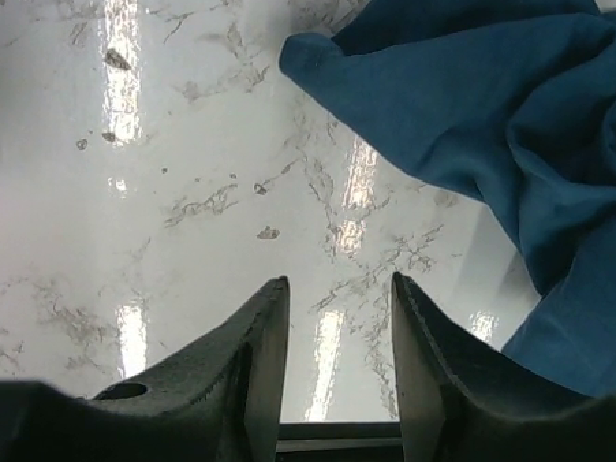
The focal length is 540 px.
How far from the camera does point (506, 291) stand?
30.9 centimetres

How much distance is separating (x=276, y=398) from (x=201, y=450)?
6.2 centimetres

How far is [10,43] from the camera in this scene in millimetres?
216

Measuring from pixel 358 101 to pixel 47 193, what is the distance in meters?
0.15

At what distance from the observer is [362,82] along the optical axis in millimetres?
208

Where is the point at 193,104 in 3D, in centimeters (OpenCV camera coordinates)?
(-5.0, -5.5, 23.5)

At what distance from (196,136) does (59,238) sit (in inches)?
3.31

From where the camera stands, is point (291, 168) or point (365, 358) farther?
point (365, 358)

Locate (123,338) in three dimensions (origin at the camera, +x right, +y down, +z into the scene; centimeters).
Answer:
(-9.9, 5.8, 29.6)

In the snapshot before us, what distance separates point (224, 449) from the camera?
0.231ft

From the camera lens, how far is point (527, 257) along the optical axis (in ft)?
0.90

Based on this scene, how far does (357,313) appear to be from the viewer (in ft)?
1.00

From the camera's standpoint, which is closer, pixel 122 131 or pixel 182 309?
pixel 122 131

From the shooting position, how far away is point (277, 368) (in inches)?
4.76

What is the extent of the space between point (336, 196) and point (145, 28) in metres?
0.11

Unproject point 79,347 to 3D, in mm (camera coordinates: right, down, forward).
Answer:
(-122, 63, 296)

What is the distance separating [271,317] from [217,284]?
0.18 metres

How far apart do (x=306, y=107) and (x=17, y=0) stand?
119 mm

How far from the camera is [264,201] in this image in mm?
263

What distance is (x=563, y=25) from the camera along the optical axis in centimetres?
21.9

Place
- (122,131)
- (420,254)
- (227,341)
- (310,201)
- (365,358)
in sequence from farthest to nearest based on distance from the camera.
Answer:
(365,358) > (420,254) > (310,201) > (122,131) > (227,341)

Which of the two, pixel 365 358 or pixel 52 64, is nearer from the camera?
pixel 52 64

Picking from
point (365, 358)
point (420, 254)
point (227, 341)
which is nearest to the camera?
point (227, 341)
